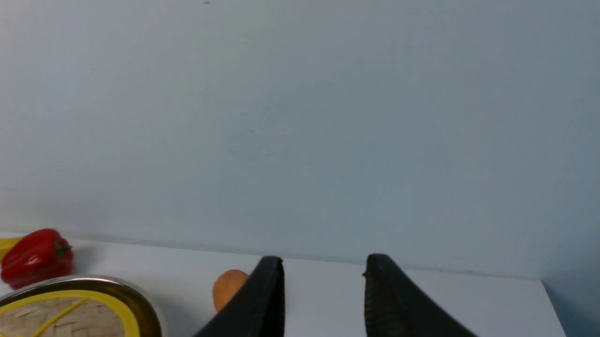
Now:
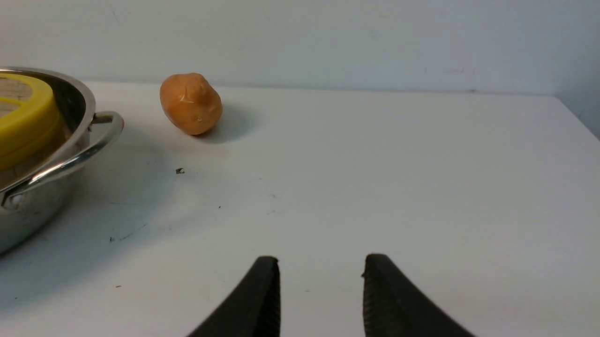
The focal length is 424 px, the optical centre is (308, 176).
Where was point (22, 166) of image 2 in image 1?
out of view
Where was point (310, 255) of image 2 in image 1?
out of view
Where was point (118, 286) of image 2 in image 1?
out of view
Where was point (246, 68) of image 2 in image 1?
[282, 247]
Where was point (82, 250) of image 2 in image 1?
out of view
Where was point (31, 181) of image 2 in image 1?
out of view
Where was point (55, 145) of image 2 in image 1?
out of view
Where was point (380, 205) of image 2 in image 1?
out of view
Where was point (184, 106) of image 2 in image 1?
hidden
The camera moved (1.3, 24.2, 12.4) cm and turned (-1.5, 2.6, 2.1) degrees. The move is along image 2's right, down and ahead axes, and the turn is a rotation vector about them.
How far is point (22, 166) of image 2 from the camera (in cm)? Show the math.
In image 1: out of view, so can't triangulate
Depth ~ 31.2 cm
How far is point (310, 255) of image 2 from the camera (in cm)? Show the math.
In image 1: out of view, so can't triangulate
Depth ~ 33.3 cm
